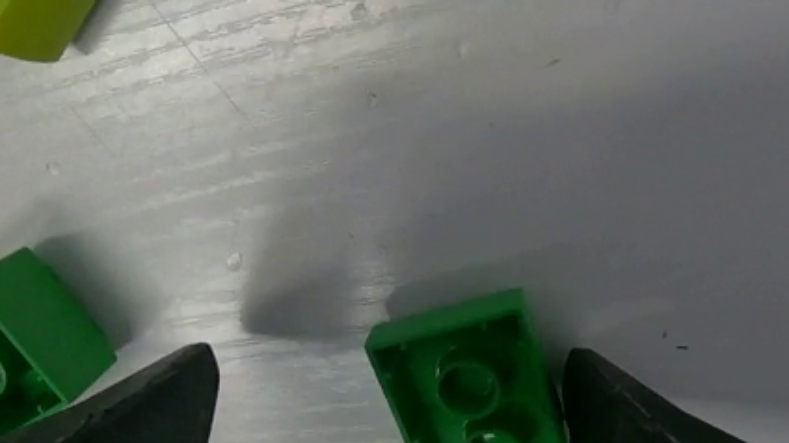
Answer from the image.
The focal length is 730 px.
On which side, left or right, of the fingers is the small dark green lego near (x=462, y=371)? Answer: Right
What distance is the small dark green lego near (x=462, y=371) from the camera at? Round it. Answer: Roughly 0.14 m
